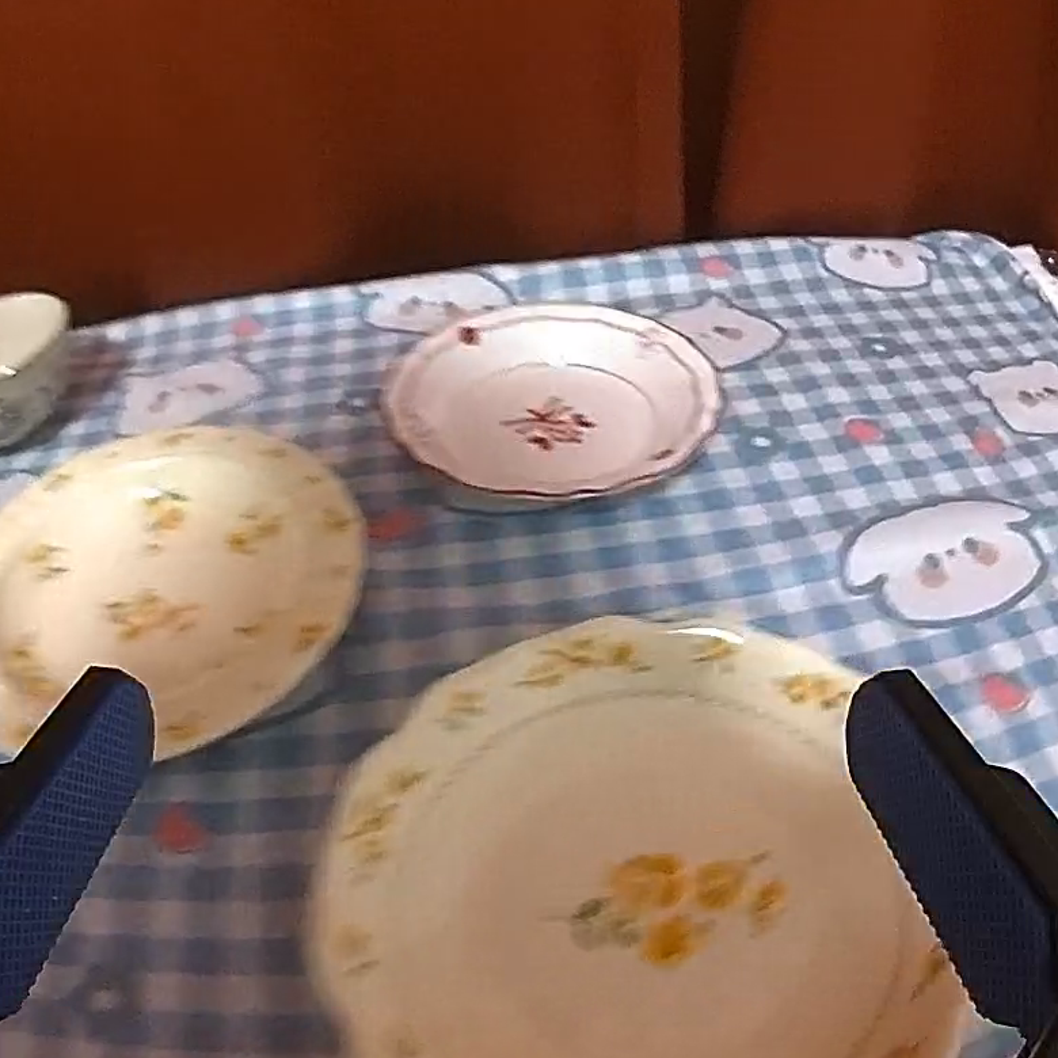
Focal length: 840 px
1. Compared with the spot now at the image centre, does the white floral plate at <191, 559> slip out of the picture earlier or later when the camera turns left?
[1] earlier [2] later
2
2. With sorted(objs, key=lambda o: o.x), would the white floral plate at <191, 559> appear before or after a detection at the image's centre column?
[1] before [2] after
1
